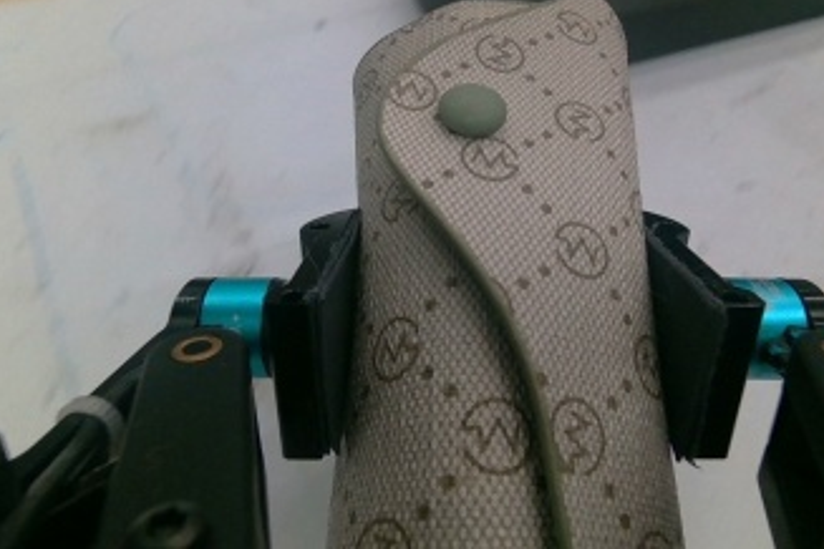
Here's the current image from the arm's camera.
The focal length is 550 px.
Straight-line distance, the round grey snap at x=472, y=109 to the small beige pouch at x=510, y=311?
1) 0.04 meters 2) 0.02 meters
1

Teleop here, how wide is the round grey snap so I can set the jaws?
0.01 meters

